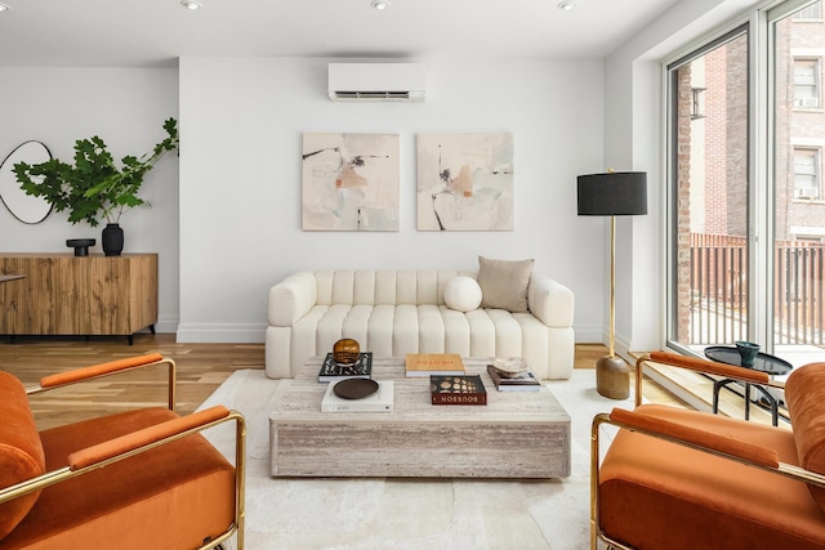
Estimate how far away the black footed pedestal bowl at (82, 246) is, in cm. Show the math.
Endpoints: (66, 243), (95, 243)
True span ≈ 27.7 cm
Span in the image = 95 − 66 = 29 px
Focal length ≈ 480 px
Depth = focal length × true span / span in the image = 480 × 27.7 / 29 = 458.5 cm
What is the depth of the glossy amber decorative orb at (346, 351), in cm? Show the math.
Endpoints: (332, 351), (360, 351)
True span ≈ 14.9 cm
Span in the image = 360 − 332 = 28 px
Depth = focal length × true span / span in the image = 480 × 14.9 / 28 = 255.4 cm
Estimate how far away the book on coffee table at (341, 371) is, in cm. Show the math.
Endpoints: (320, 369), (372, 368)
True span ≈ 26.2 cm
Span in the image = √((372 − 320)² + (369 − 368)²) = 52 px
Depth = focal length × true span / span in the image = 480 × 26.2 / 52 = 241.8 cm
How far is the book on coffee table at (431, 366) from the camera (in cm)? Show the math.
Endpoints: (405, 365), (464, 365)
True span ≈ 31.2 cm
Span in the image = 464 − 405 = 59 px
Depth = focal length × true span / span in the image = 480 × 31.2 / 59 = 253.8 cm
